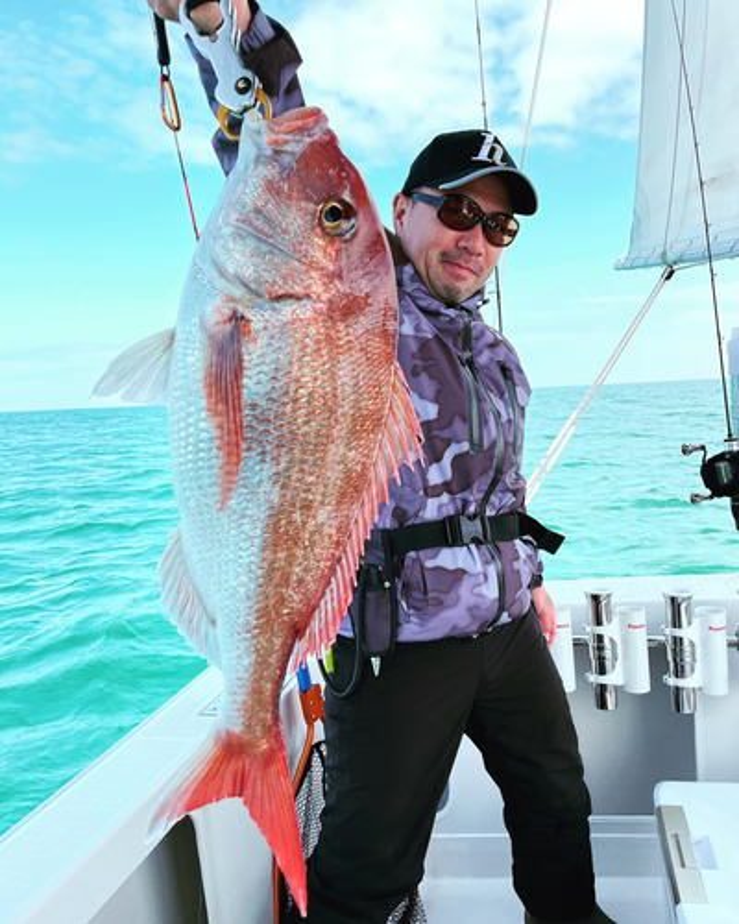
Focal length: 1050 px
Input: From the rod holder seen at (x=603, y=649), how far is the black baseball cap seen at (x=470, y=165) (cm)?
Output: 111 cm
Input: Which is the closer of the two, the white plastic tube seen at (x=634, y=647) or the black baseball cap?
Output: the black baseball cap
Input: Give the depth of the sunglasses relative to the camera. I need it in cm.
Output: 189 cm
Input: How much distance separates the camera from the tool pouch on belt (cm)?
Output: 174 cm
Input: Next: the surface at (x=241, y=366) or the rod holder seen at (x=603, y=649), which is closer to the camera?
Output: the surface at (x=241, y=366)
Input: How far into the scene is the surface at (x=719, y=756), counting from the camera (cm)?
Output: 238 cm
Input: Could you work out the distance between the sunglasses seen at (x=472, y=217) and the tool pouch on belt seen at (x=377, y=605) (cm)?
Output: 71 cm
